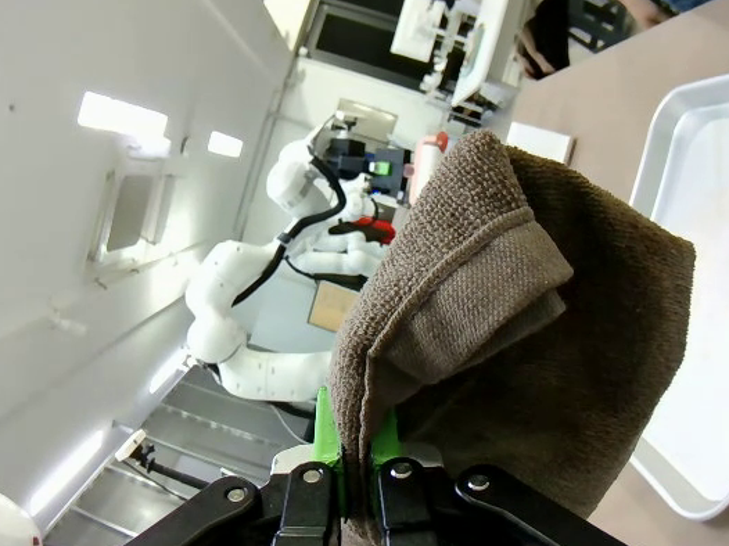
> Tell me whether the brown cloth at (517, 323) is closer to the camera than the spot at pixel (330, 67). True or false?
true
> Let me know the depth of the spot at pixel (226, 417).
4.68 m from the camera.
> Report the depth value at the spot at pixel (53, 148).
It's roughly 2.08 m from the lens.
